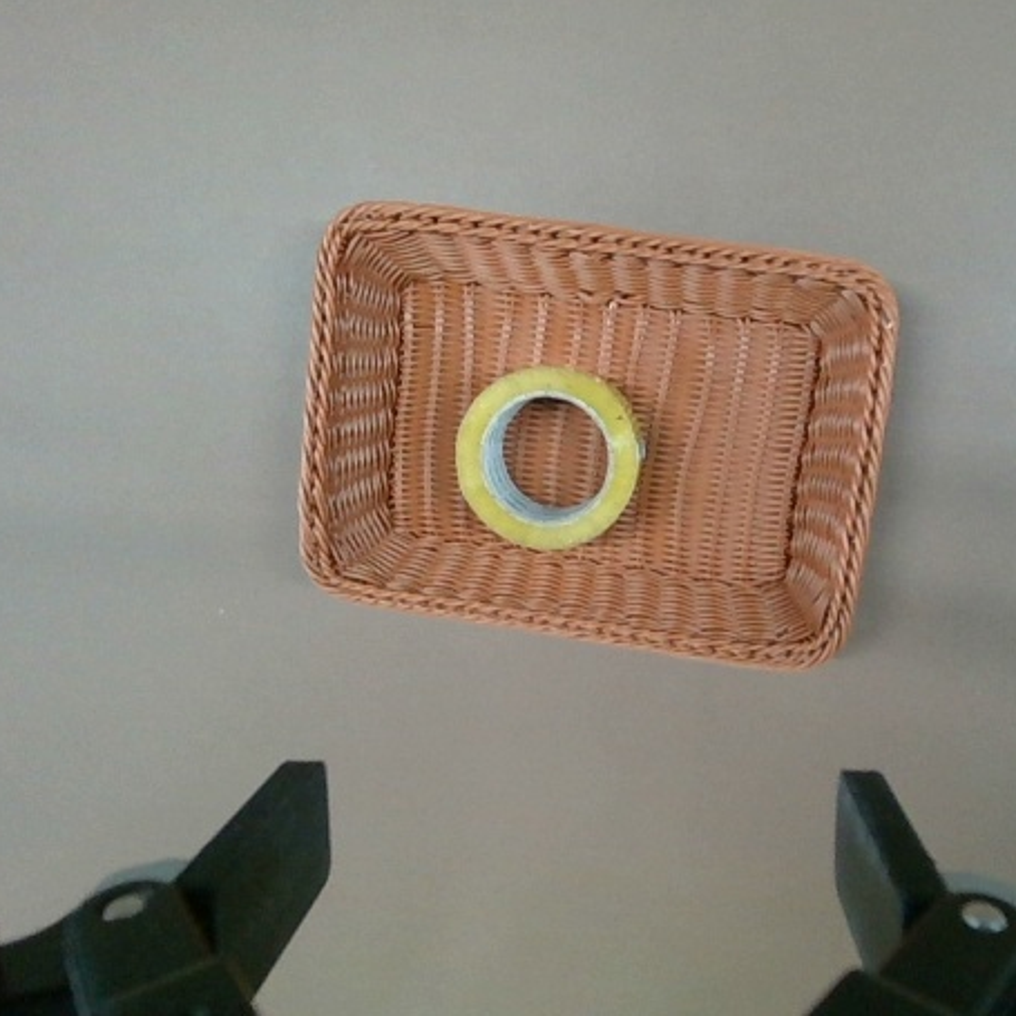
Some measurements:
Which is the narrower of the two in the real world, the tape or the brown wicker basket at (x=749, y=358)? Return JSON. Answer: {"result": "tape"}
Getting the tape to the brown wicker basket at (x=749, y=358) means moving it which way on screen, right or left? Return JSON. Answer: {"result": "right"}
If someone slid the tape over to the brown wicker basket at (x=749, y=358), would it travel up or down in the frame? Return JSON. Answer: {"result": "up"}
